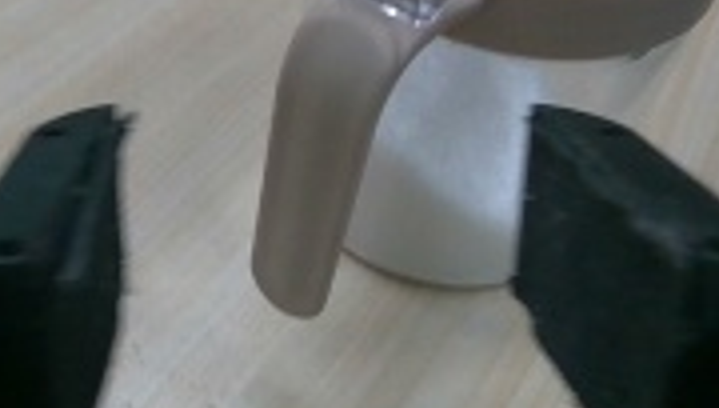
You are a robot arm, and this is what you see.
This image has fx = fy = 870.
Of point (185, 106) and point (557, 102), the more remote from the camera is point (185, 106).
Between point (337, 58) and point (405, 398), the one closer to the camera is point (337, 58).
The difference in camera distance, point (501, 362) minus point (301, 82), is 7 cm.
